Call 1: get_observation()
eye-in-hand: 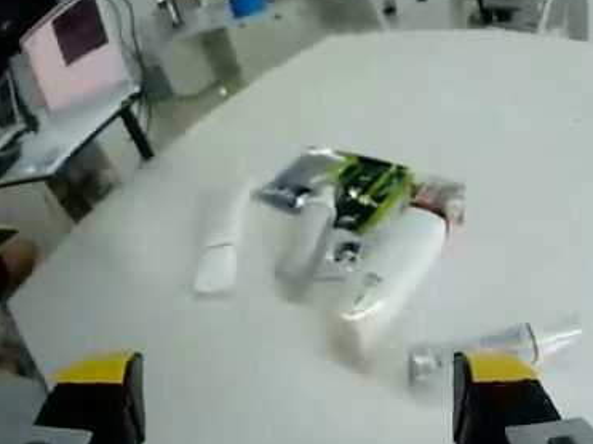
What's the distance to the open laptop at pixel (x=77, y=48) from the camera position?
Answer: 51.7 cm
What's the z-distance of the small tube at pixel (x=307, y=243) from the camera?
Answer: 29.2 cm
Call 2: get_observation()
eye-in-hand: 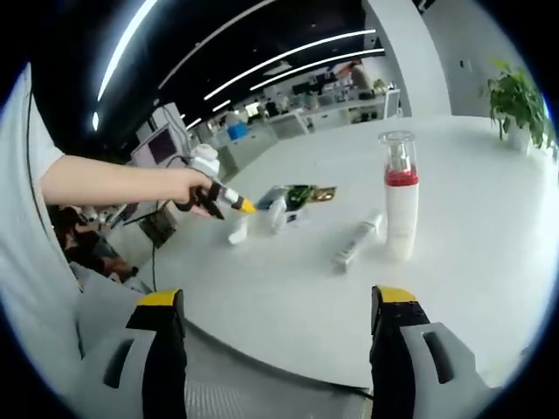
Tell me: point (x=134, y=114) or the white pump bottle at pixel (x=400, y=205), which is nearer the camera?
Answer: the white pump bottle at pixel (x=400, y=205)
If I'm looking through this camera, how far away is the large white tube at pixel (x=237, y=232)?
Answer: 39.0 cm
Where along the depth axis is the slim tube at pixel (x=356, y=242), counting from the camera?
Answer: 23.6 cm
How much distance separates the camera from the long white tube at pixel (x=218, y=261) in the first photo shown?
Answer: 30.4 cm
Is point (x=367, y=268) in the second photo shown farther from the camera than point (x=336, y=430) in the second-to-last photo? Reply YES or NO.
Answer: YES
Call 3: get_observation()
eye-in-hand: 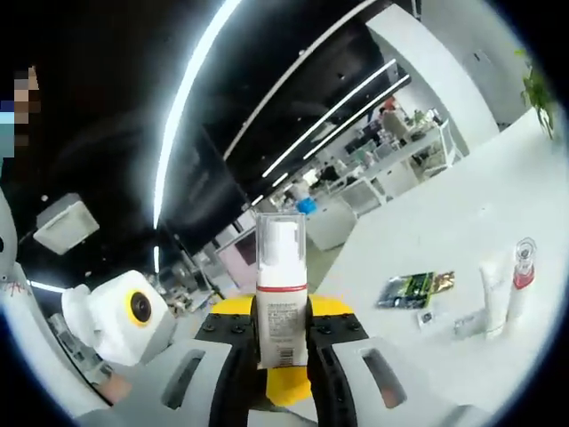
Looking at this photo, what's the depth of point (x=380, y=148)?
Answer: 362.8 cm
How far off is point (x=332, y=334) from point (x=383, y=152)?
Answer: 445.0 cm
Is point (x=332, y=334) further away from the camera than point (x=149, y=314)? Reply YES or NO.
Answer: NO
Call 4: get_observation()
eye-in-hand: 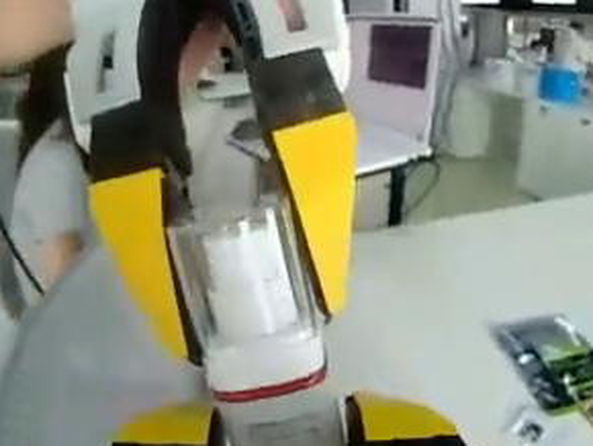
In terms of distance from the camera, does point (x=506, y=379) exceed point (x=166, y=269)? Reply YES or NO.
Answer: YES
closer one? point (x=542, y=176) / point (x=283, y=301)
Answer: point (x=283, y=301)
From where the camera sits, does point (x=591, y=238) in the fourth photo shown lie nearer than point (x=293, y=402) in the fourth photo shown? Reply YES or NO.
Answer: NO
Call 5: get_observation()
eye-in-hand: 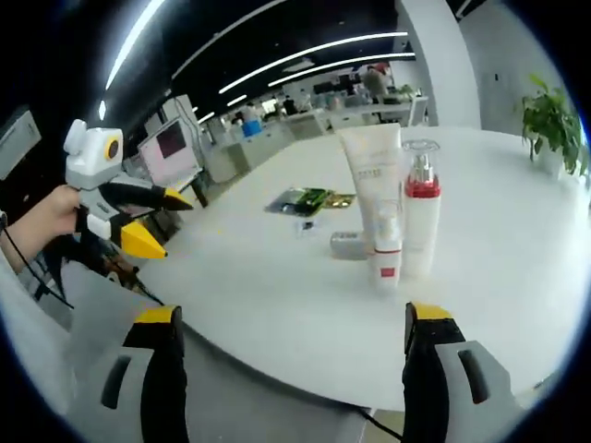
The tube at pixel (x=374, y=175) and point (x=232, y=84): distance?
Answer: 583.0 cm
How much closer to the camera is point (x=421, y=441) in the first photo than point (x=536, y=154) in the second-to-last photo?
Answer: 255.7 cm
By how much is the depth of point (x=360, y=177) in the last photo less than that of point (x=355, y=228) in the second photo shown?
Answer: 11.6 cm
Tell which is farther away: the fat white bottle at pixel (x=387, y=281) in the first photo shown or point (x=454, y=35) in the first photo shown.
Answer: point (x=454, y=35) in the first photo shown
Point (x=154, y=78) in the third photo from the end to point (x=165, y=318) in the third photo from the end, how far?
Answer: 209.5 cm
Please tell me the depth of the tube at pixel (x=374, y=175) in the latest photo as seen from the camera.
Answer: 17.7 cm
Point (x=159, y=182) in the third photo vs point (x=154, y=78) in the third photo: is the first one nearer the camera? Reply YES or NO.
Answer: NO
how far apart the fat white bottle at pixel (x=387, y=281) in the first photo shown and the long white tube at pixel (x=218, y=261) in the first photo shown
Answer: 15.7 cm
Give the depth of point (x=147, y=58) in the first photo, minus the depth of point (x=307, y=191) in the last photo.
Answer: 276.0 cm
